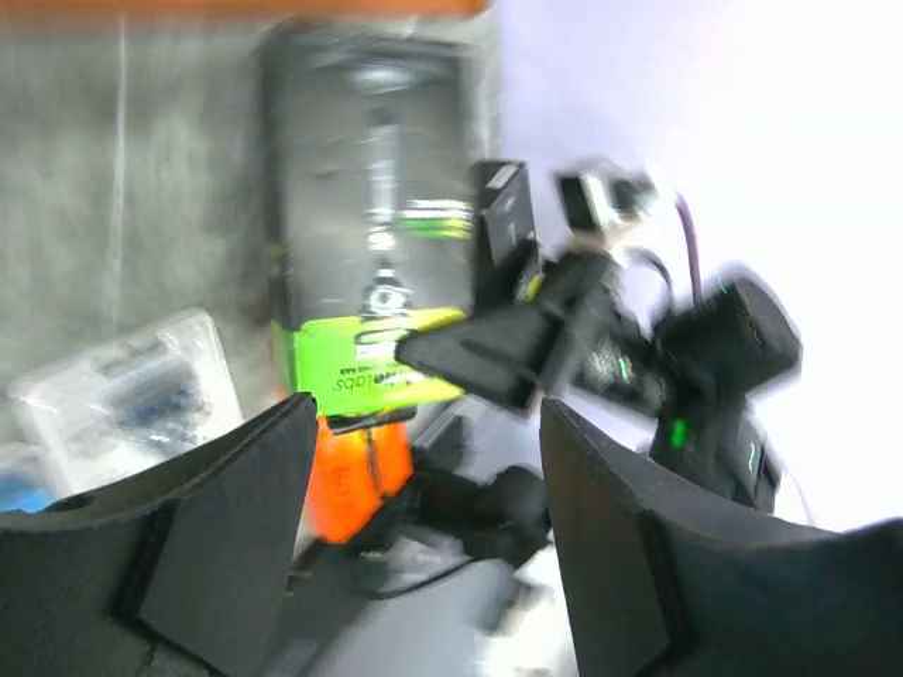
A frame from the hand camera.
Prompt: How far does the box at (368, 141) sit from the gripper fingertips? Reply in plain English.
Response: From the end effector fingertips to the box at (368, 141) it is 171 mm.

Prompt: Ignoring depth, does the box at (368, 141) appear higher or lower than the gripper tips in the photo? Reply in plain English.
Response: The box at (368, 141) is higher in the photo.

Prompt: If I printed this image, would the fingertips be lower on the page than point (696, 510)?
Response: No.

